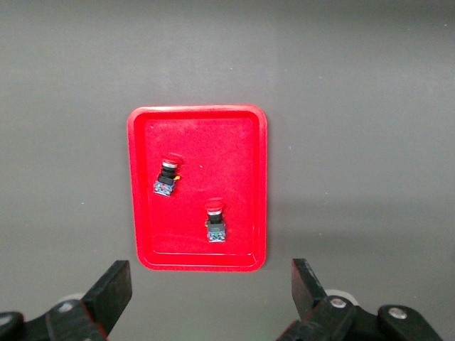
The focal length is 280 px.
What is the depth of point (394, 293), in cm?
57.6
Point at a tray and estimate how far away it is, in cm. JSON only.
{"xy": [217, 142], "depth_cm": 54.6}
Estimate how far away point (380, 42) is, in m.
0.497
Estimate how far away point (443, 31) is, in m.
0.488
